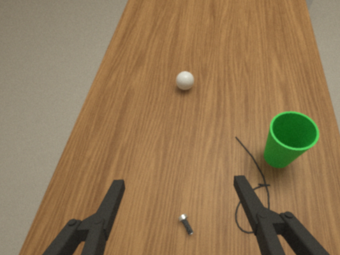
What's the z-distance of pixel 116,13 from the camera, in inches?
Approx. 82.1 in.

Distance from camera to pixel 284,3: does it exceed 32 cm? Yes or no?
Yes.

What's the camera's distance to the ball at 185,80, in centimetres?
Approx. 47.4 cm.

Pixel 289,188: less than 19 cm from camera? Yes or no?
No.

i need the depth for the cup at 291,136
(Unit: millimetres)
Approx. 363 mm.

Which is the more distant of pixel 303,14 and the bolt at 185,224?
Pixel 303,14.

